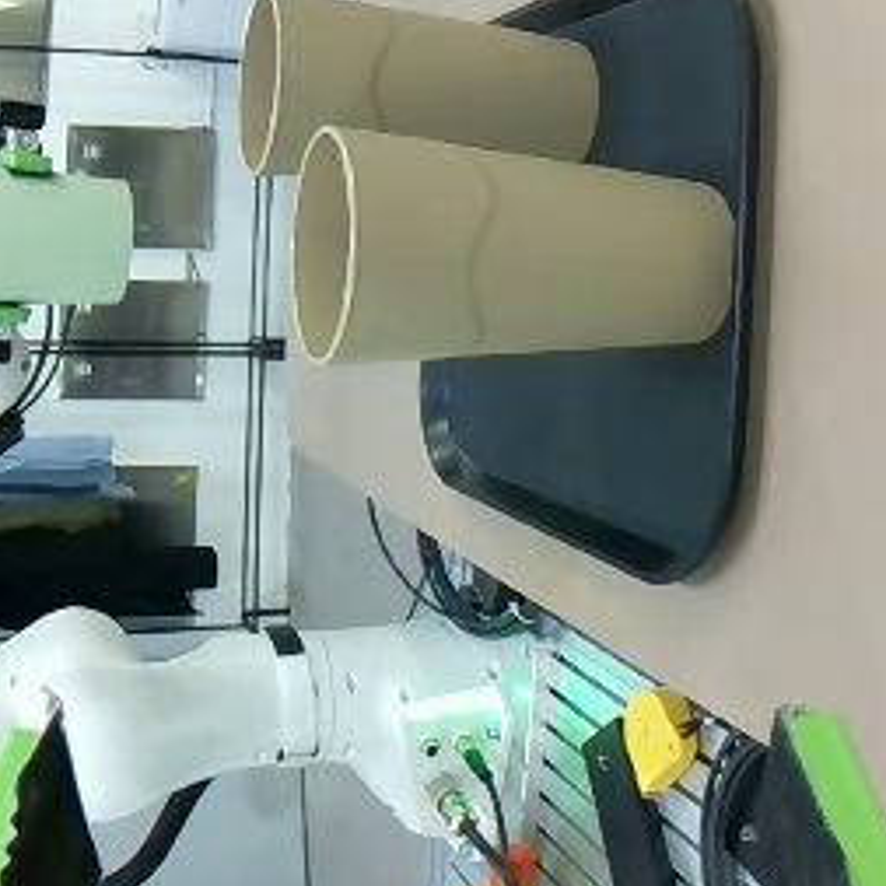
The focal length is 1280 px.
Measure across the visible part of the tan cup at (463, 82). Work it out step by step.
Physical size ≈ 16.9 cm
Endpoints: (243, 82), (597, 82)
Size in pixels = 597 − 243 = 354 px
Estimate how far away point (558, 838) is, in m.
0.93
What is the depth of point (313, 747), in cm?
99.6
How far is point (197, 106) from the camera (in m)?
4.39
